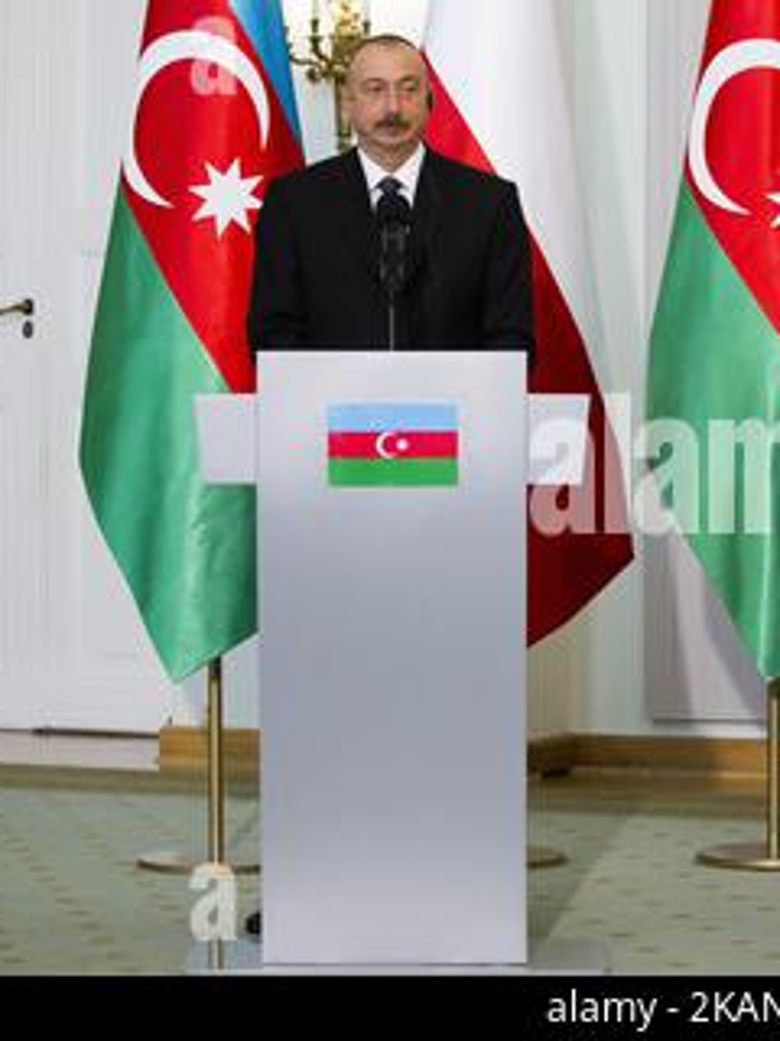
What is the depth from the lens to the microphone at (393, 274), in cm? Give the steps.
Edge pixels: (393, 178), (393, 350)
True size across the view: about 30.3 cm
Size in the image = 350 - 178 = 172 px
Focal length: about 5020 px
Depth = focal length * true size / size in the image = 5020 * 30.3 / 172 = 884.3 cm
